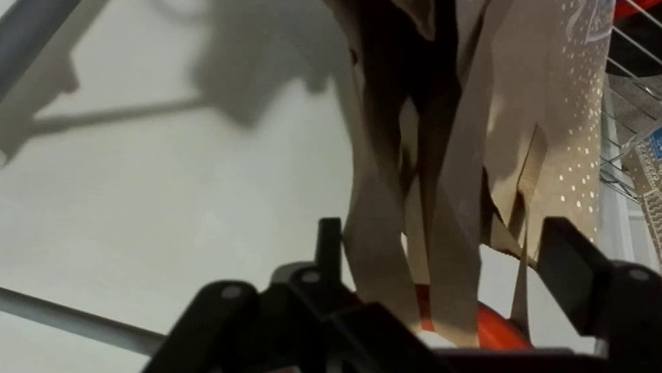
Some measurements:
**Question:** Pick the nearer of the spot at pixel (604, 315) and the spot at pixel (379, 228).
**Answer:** the spot at pixel (604, 315)

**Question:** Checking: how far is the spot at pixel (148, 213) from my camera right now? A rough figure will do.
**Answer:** 483 millimeters

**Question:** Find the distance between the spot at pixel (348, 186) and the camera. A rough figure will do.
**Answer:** 653 millimeters

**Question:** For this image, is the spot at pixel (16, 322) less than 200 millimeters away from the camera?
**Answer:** no

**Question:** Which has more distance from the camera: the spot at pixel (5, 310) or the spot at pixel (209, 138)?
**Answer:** the spot at pixel (209, 138)

